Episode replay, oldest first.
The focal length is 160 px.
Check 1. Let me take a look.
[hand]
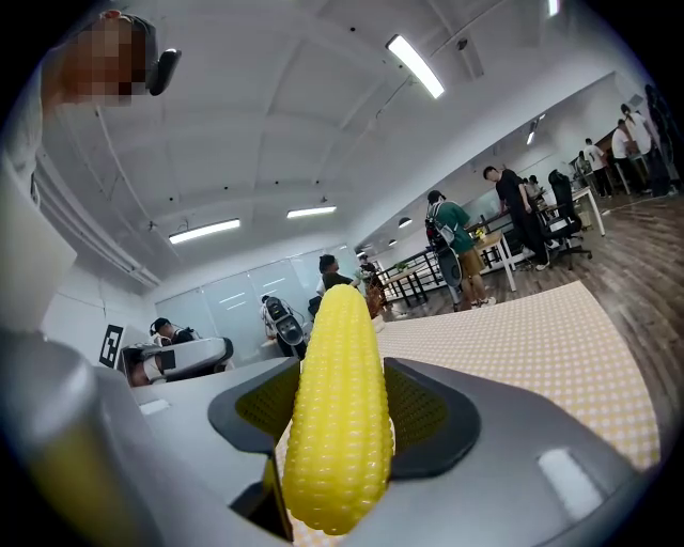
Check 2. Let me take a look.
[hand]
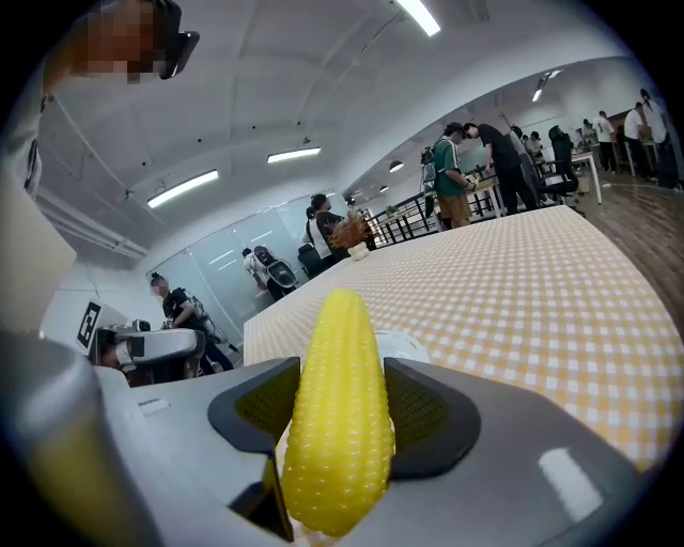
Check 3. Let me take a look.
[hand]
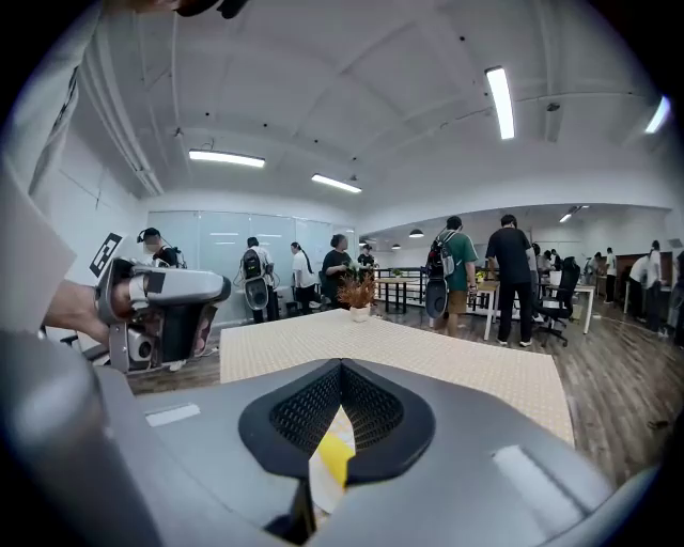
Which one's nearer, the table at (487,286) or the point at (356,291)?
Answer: I'd say the point at (356,291).
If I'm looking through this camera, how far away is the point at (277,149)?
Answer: I'd estimate 8.4 feet.
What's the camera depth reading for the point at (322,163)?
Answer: 10.6 feet.
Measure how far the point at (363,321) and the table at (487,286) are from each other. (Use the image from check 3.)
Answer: About 6.9 feet, straight-line.
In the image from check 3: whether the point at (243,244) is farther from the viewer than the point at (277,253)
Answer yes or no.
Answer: no
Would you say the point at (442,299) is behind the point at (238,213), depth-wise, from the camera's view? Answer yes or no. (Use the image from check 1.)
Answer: no
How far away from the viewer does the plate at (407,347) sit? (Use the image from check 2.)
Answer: The plate at (407,347) sits about 0.6 feet away.
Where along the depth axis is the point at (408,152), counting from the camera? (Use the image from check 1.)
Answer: It's about 9.2 feet away.
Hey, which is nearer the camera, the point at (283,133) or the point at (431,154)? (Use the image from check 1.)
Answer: The point at (283,133) sits closer.
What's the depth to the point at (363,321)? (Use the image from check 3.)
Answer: That's 2.9 feet.
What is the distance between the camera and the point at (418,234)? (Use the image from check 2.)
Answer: Approximately 12.1 feet.
